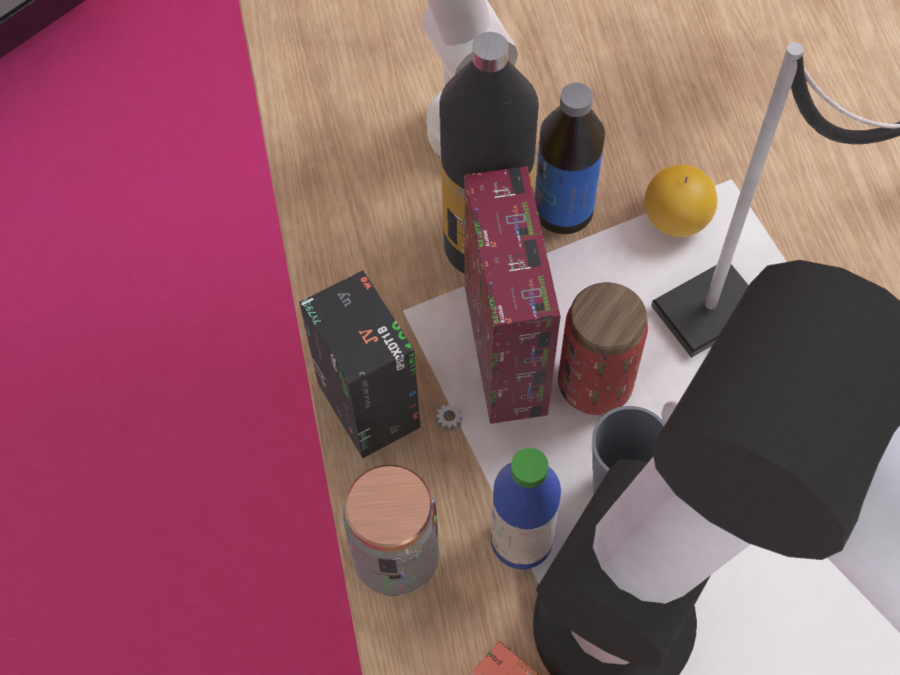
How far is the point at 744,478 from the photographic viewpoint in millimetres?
674

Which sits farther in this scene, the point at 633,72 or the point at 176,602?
the point at 176,602

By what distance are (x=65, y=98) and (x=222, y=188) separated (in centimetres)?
38.5

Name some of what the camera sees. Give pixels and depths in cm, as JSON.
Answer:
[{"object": "jar", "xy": [392, 530], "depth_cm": 110.3}]

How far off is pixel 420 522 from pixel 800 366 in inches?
19.75

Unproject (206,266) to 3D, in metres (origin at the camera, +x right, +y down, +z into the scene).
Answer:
(-0.440, -0.128, 2.415)

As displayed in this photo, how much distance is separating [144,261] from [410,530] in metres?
1.45

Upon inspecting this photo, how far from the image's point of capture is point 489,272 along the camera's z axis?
1.14 metres

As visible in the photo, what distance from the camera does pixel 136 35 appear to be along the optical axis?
2.67 meters

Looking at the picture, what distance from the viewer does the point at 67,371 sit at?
7.615 ft

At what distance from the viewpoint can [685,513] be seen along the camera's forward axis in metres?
0.80

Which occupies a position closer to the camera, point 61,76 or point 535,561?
point 535,561

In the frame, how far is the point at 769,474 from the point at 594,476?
0.55m

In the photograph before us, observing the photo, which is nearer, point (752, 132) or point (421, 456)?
point (421, 456)

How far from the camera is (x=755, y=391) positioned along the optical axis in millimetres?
665

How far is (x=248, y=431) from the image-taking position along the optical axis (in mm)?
2264

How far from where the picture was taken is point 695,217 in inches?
52.72

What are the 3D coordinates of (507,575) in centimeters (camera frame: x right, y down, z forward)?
(5.3, 21.7, 122.4)
